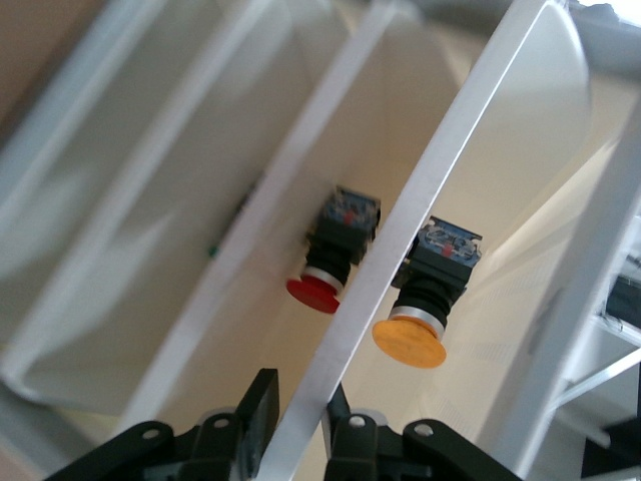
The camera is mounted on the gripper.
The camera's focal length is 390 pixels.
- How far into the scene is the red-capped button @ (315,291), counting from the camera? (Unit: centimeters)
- About 23.3 cm
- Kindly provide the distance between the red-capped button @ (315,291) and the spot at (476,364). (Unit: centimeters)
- About 10.2 cm
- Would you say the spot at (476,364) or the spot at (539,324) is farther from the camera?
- The spot at (476,364)
